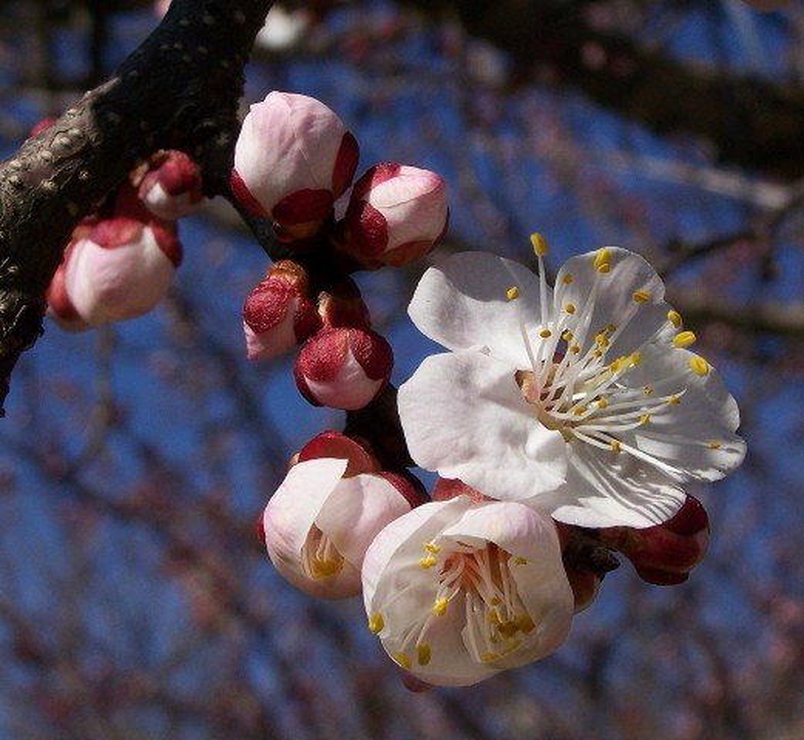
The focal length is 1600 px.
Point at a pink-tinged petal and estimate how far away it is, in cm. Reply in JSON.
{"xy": [480, 429], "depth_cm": 11.4}
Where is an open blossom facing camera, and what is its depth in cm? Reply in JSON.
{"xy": [567, 390], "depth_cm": 12.2}
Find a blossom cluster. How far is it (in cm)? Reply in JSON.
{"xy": [477, 417], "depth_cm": 11.5}
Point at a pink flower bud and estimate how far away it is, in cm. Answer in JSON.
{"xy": [293, 162], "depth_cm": 11.5}
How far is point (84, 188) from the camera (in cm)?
11.4
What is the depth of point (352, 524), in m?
0.110
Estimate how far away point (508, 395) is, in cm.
11.8
